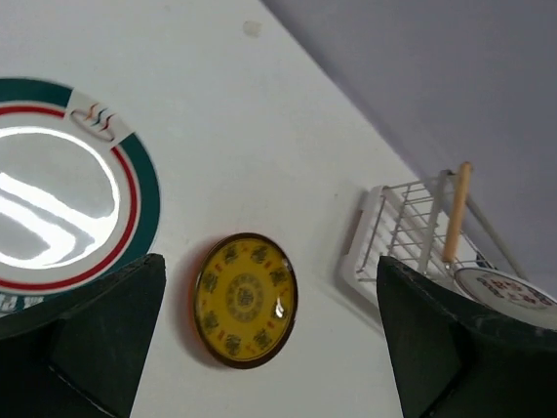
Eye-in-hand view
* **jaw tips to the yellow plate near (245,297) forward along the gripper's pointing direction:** 5.1 in
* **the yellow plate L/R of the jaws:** Left
